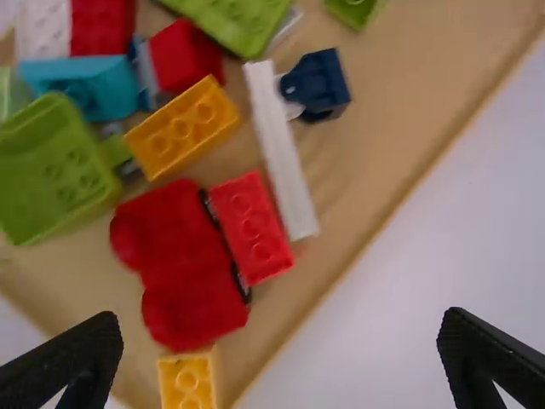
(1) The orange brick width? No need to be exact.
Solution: 3 cm
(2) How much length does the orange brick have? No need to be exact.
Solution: 6 cm
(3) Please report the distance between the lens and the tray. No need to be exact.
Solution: 21 cm
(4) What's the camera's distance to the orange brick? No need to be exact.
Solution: 19 cm
